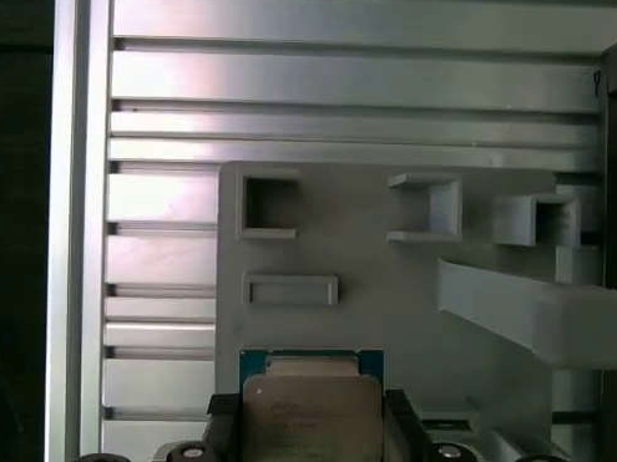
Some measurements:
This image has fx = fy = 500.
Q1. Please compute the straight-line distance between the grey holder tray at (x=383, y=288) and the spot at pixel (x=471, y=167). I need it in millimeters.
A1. 97 mm

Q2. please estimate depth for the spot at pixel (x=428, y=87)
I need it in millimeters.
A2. 327 mm

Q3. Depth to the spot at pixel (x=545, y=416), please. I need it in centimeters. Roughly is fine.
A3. 33 cm

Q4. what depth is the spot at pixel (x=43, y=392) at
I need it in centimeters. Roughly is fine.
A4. 112 cm

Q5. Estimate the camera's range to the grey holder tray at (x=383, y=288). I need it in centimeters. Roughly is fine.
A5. 32 cm

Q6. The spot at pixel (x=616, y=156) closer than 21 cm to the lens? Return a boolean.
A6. False

